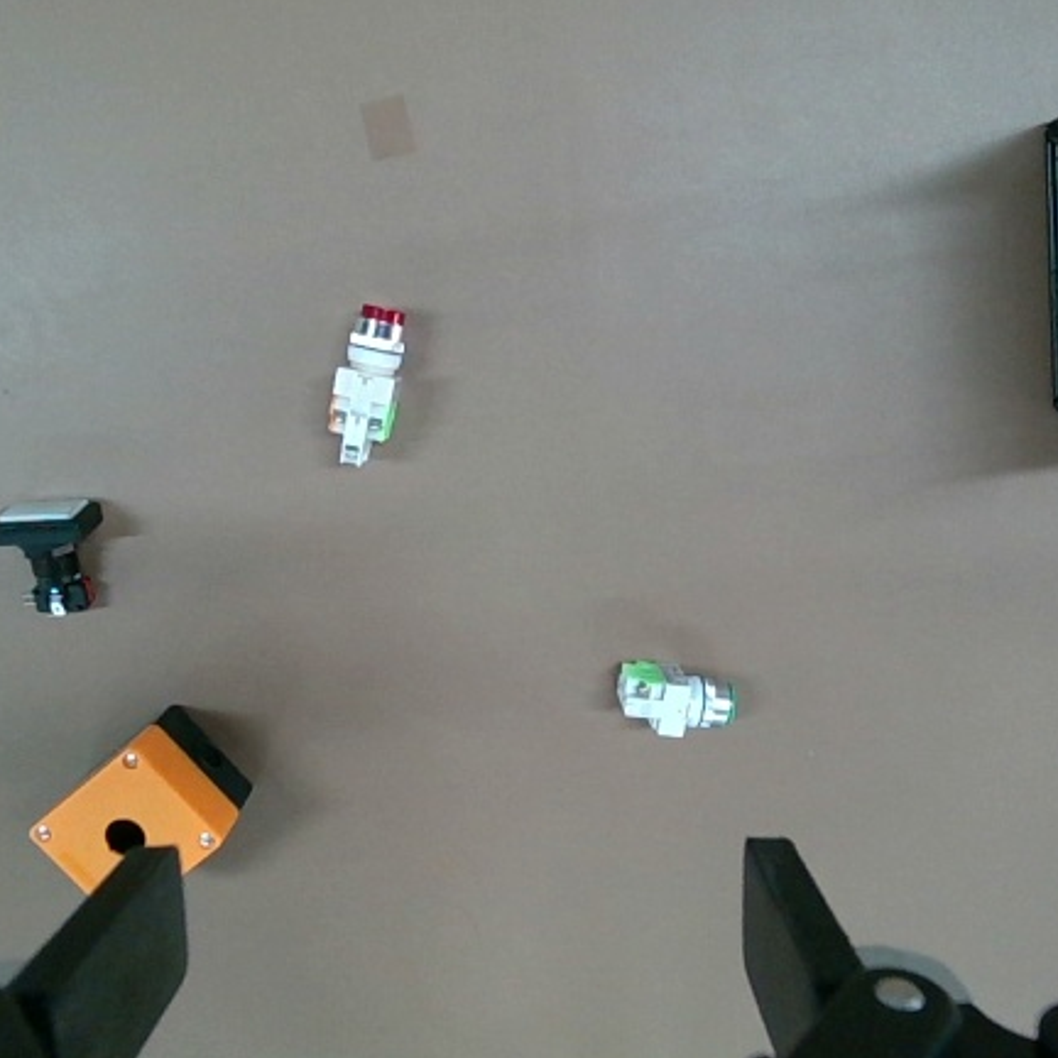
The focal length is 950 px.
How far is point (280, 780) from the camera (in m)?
0.553
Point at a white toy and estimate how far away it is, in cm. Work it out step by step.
Location: (366, 385)
Edge pixels: (357, 466), (375, 308)
Size in pixels = sqrt((375 - 357)^2 + (466 - 308)^2) = 159 px
Real size ≈ 8.3 cm
Distance from the camera = focal length * real size / size in pixels = 950 * 8.3 / 159 = 49.6 cm
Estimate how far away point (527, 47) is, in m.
0.482
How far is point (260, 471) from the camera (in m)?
0.520
